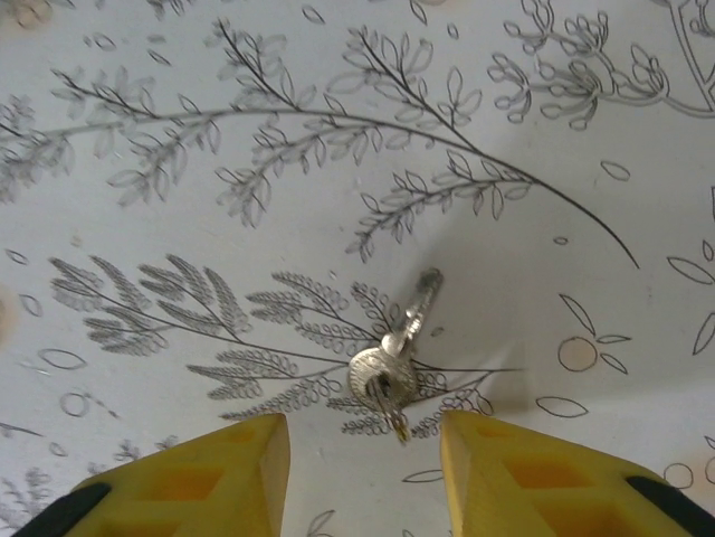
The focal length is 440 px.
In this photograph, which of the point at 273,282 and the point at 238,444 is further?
the point at 273,282

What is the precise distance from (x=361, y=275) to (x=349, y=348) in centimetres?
1.7

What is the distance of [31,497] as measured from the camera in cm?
10.4

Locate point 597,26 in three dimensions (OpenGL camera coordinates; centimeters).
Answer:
(5.3, 5.4, -9.7)

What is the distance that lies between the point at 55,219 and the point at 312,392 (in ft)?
0.243

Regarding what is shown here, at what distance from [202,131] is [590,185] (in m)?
0.089

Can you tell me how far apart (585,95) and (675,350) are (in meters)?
0.060

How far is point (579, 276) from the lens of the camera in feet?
0.318

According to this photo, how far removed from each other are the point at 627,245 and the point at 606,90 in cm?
3.5

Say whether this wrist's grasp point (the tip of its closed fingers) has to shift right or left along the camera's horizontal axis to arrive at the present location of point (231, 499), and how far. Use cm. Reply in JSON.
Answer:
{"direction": "left", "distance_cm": 1.9}

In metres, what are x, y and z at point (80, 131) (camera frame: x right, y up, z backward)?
(-0.067, 0.033, -0.103)

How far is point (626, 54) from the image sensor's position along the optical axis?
96 mm

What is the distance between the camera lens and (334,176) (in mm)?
100

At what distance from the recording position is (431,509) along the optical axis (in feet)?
0.325

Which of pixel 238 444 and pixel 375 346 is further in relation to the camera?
pixel 375 346

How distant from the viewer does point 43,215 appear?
0.341 feet

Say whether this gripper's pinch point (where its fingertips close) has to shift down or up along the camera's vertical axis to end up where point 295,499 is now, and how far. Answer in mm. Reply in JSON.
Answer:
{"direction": "down", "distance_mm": 18}

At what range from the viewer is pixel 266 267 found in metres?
0.101

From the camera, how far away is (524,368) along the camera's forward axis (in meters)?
0.098

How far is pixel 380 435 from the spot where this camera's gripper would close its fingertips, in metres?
0.008

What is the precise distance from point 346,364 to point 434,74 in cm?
6.9

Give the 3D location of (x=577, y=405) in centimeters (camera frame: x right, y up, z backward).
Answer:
(4.9, -3.1, -9.7)

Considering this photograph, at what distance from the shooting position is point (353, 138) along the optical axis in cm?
10.0

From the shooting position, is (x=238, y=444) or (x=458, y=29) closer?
(x=238, y=444)

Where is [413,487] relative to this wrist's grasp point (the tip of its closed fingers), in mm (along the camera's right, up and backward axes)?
(11, -14, -6)
